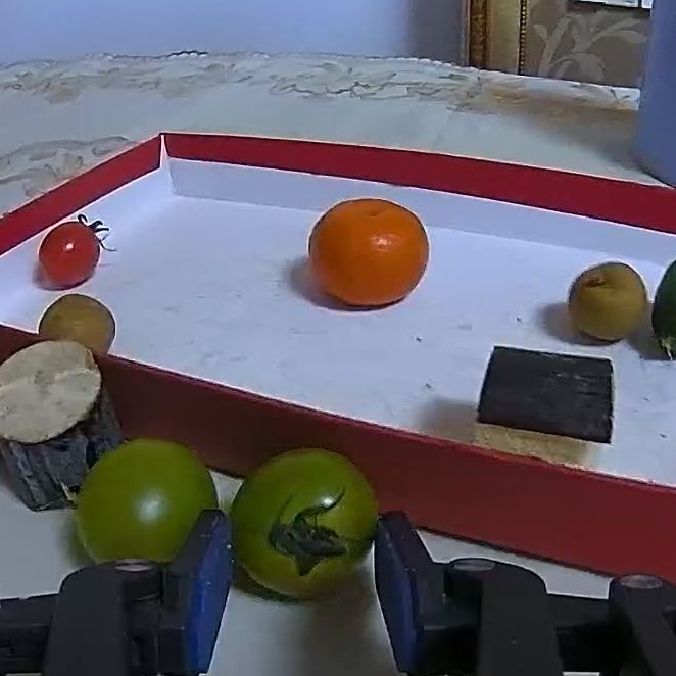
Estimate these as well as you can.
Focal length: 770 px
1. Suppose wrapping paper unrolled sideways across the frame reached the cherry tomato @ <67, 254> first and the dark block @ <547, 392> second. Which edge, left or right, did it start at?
left
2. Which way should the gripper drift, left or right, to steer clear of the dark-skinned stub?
right
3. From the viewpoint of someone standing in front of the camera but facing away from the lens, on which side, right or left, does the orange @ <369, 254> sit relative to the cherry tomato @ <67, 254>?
right
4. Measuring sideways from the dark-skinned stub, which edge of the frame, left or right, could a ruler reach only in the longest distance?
right
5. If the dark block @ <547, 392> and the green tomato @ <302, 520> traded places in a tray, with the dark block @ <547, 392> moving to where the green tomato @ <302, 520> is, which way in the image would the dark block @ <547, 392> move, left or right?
left
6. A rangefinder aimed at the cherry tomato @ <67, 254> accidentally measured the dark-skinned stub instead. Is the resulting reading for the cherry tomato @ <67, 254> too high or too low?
too low
